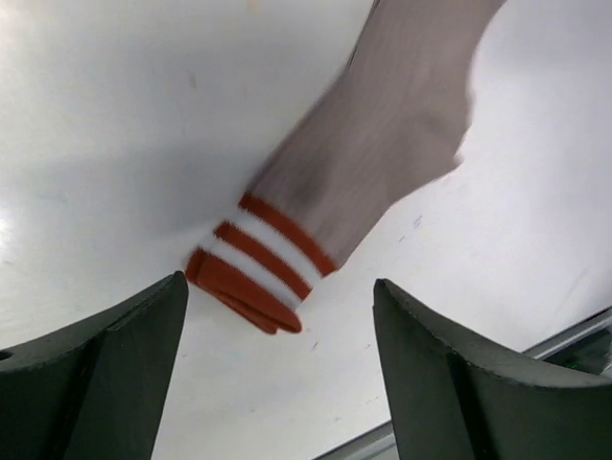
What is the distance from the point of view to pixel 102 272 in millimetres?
192

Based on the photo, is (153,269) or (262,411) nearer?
(153,269)

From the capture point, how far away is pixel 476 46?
256mm

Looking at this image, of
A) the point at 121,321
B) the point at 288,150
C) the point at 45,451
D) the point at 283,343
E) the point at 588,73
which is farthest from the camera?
the point at 588,73

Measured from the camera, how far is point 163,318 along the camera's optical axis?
4.85 inches

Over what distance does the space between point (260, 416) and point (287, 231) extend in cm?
13.4

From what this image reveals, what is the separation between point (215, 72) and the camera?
0.187 meters

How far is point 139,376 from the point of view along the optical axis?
4.10 inches

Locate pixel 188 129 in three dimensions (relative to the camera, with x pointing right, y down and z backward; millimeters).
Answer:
(-55, -47, -190)

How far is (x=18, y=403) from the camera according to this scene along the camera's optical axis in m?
0.059

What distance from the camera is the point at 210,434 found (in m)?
0.258

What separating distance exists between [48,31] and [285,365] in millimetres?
219

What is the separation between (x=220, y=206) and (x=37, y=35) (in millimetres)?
103

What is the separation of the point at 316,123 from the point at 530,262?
0.260 meters

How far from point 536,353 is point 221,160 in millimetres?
400

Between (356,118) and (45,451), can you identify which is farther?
(356,118)

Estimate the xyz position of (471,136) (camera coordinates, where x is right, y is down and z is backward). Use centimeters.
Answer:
(11.2, -6.3, -28.0)

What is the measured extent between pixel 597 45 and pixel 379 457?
0.373m

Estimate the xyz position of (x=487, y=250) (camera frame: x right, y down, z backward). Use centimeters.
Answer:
(14.6, 1.6, -33.2)

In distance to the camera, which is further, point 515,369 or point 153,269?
point 153,269

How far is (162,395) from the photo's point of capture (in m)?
0.123

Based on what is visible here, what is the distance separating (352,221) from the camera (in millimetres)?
256

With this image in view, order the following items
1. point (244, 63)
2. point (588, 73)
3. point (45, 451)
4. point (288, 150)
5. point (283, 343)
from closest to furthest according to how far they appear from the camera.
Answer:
point (45, 451), point (244, 63), point (288, 150), point (283, 343), point (588, 73)
